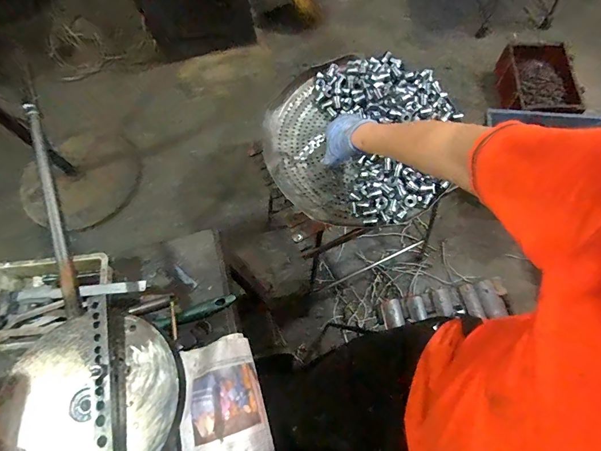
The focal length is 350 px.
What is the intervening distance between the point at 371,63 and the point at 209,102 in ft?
3.626

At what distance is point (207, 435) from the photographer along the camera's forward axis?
1.496 ft

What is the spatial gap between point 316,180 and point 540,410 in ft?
1.758

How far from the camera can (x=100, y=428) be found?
0.368 m

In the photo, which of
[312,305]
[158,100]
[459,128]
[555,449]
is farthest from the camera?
[158,100]

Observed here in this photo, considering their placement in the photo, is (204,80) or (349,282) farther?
(204,80)

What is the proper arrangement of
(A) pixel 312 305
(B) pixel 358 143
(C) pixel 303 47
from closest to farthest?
(B) pixel 358 143 → (A) pixel 312 305 → (C) pixel 303 47

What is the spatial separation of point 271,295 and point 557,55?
153.2 centimetres

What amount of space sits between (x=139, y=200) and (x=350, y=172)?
110.9 centimetres

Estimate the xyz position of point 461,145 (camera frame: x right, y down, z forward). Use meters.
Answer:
(0.184, -0.091, 0.390)

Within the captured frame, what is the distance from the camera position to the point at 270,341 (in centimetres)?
95.0

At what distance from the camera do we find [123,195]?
1.462m

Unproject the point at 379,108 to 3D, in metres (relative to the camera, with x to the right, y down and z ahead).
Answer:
(0.155, -0.228, 0.678)

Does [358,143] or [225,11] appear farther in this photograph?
[225,11]

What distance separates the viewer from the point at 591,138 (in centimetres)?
23.5

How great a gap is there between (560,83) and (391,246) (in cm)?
96.2

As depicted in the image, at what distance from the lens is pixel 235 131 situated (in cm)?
172.4

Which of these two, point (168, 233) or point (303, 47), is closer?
point (168, 233)

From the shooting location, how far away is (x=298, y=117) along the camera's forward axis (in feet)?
2.442

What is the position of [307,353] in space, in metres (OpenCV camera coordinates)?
(0.028, 0.426, 1.179)

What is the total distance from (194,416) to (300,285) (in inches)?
31.30

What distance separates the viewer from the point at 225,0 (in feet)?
4.975

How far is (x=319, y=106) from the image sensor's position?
743 millimetres
